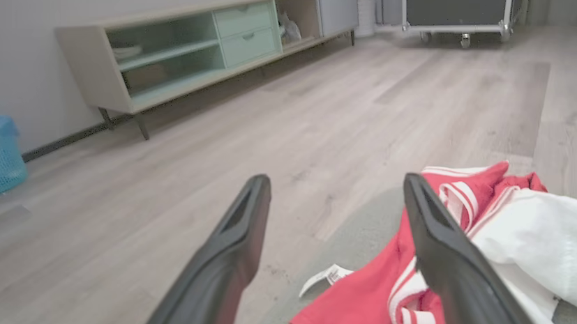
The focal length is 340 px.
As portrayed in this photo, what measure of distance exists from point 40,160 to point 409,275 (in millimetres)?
1827

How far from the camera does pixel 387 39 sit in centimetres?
284.2

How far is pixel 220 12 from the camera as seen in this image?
1780 mm

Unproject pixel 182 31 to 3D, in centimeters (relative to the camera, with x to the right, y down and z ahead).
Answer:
(-57.0, -71.2, 193.0)

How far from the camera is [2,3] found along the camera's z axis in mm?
1438

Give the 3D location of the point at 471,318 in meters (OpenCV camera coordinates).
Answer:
(0.034, 0.029, 0.060)

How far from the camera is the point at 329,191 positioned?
3.456 feet

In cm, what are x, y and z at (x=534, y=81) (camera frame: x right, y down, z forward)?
(124.3, -40.9, 156.5)

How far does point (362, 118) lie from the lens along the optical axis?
1493 millimetres

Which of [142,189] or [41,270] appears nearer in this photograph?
[41,270]

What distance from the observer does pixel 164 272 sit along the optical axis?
2.844 ft

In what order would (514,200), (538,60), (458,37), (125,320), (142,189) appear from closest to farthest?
(514,200), (125,320), (142,189), (538,60), (458,37)

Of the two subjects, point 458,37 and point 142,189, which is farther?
point 458,37

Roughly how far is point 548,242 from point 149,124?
1851mm

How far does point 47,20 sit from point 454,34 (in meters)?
2.69

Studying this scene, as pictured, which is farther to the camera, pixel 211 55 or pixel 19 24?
pixel 211 55

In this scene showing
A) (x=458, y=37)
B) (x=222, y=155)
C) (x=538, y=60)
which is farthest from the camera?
(x=458, y=37)

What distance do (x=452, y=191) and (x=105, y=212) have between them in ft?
3.72

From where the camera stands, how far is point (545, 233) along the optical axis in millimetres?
216

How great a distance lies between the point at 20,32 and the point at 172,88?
0.62 metres

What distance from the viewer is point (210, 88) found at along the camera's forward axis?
227.6 cm

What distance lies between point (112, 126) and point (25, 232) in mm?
835

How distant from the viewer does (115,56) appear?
157.7 centimetres
